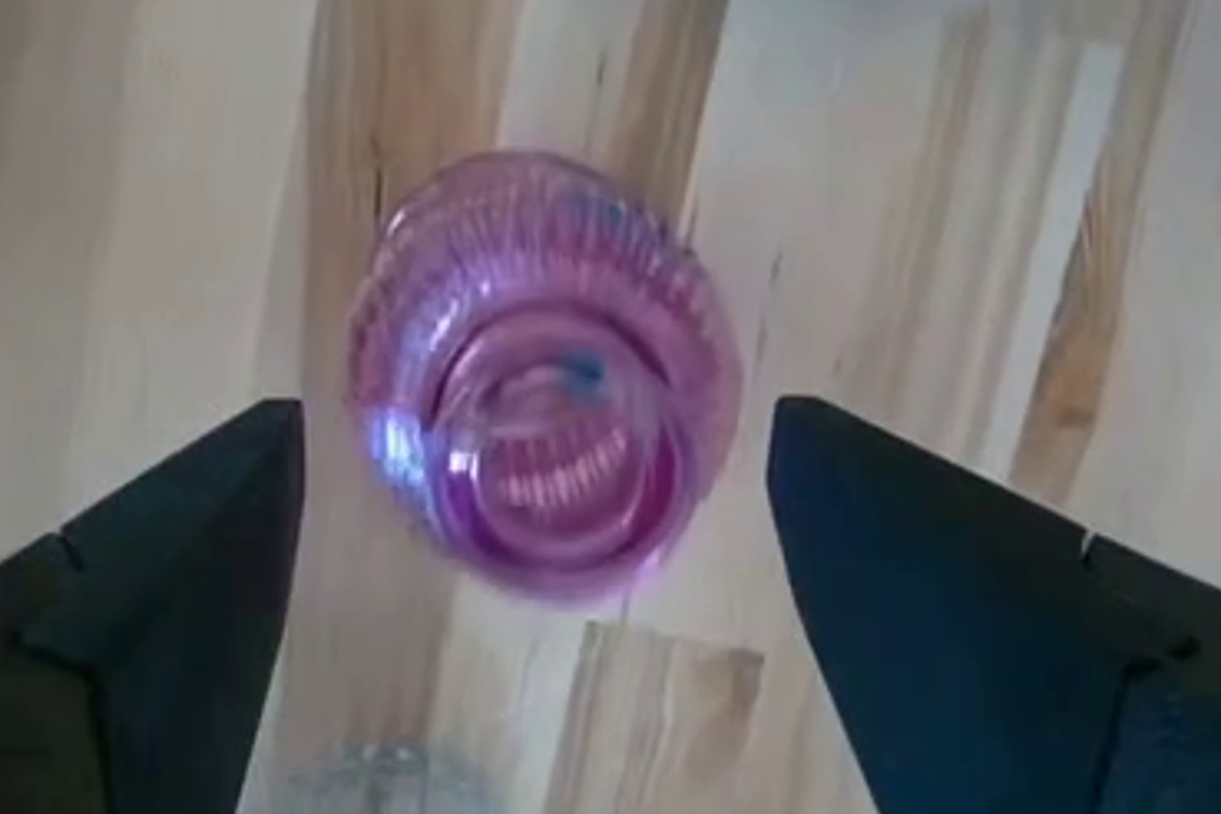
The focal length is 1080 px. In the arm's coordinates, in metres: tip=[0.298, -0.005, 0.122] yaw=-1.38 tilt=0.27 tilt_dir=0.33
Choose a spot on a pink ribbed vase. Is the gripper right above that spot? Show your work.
Pink ribbed vase: pixel (590, 415)
Going straight down, the gripper lands at: (543, 402)
Gap right in the image ~ 0.006 m
Gap up in the image ~ -0.001 m
Image right, in the arm's axes = (cos(yaw), sin(yaw)) = (cos(-1.38), sin(-1.38)) = (0.190, -0.982)
Image up, in the arm's axes = (-sin(yaw), cos(yaw)) = (0.982, 0.190)
Move = gap right * image right + gap up * image up = 0.006 * (0.190, -0.982) + (-0.001) * (0.982, 0.190) = (0.000, -0.006) m
New position = tip + move = (0.298, -0.005) + (0.000, -0.006) = (0.298, -0.011) m
Length of the move = sqrt(0.000**2 + (-0.006)**2) = 0.006 m
Lined up (within 0.02 m)? 0.006 < 0.02, so yes
